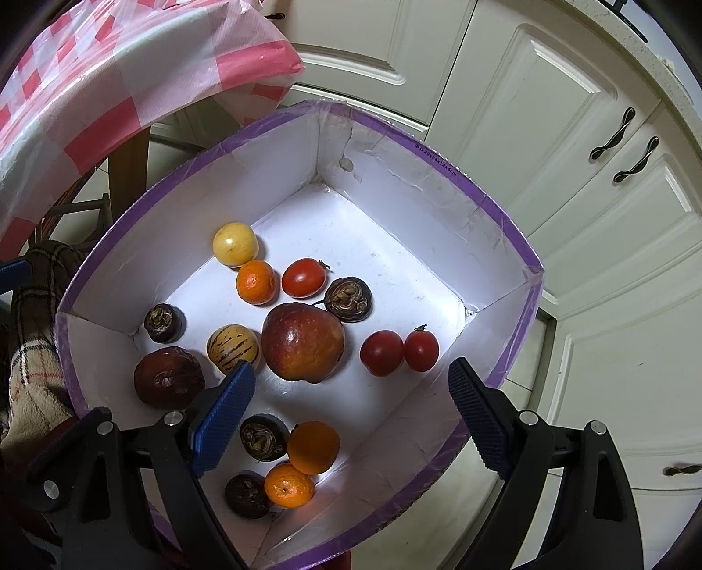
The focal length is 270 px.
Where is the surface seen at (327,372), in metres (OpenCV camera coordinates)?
(-0.019, 0.063, 0.200)

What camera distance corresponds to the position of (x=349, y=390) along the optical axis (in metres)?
0.233

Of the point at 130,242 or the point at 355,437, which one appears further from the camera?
the point at 355,437

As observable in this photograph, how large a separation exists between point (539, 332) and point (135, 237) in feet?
3.385

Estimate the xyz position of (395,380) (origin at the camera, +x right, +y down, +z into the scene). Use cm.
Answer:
(4.0, 8.4, 23.9)

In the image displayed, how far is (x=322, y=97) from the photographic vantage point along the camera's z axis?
0.430 m

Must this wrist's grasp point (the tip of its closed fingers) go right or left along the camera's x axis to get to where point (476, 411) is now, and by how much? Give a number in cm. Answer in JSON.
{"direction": "right", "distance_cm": 4.3}

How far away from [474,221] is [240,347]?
21.3 centimetres

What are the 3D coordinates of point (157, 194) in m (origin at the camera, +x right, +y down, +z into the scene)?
(-0.151, -0.075, 0.160)

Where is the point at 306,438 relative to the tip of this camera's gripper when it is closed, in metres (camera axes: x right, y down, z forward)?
(-0.036, 0.078, 0.055)

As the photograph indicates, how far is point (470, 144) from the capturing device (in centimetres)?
39.7

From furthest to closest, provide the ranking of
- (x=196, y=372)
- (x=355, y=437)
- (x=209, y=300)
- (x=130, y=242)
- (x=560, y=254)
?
(x=560, y=254) > (x=209, y=300) > (x=355, y=437) > (x=196, y=372) > (x=130, y=242)

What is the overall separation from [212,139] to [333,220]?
0.761 metres

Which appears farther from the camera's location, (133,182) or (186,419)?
(133,182)

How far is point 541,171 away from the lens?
0.353 meters

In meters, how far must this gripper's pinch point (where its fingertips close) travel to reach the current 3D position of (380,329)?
0.128

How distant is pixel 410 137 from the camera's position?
189 mm

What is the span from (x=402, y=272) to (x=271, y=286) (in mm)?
133

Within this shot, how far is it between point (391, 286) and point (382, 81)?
366 mm

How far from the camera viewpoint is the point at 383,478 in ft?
0.473

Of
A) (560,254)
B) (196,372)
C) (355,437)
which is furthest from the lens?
(560,254)

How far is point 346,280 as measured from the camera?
0.244 metres

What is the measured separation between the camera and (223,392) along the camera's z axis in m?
0.084

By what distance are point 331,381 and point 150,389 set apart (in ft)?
0.534

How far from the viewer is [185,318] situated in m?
0.237

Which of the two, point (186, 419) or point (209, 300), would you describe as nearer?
point (186, 419)

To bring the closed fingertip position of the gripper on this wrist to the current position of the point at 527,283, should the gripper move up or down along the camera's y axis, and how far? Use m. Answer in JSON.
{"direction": "up", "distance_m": 0.042}
